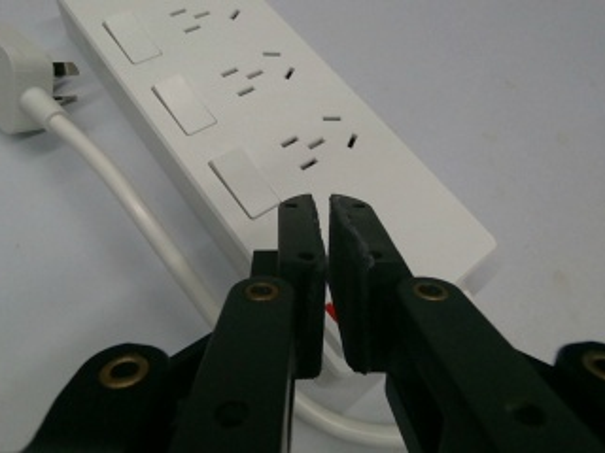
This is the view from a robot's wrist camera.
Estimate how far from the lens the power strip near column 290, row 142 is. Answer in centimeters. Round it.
17 centimeters.
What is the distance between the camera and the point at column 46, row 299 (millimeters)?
149 millimeters.
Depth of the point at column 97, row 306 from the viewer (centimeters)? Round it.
15 centimeters.
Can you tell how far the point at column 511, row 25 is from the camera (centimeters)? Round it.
27 centimeters.
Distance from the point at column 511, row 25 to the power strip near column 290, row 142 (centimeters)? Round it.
20 centimeters.
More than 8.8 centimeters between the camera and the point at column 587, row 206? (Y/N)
Y.
